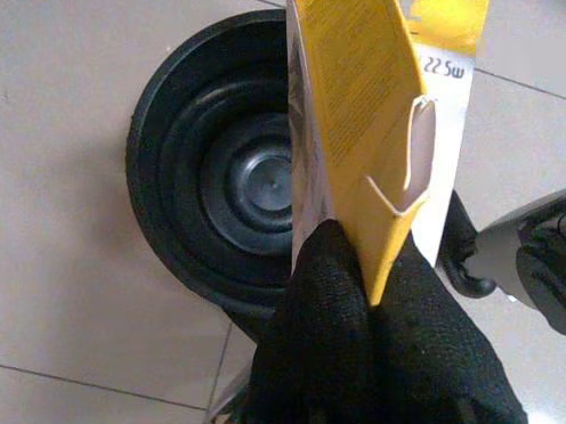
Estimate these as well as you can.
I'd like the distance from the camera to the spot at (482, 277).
Around 0.573 m
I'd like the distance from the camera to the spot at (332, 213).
Around 0.097 m
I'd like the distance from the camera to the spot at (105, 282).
Around 0.584 m
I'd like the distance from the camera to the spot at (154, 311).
Around 0.588 m
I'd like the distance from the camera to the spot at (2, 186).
Around 0.574 m
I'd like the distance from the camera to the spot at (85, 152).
Around 0.580 m
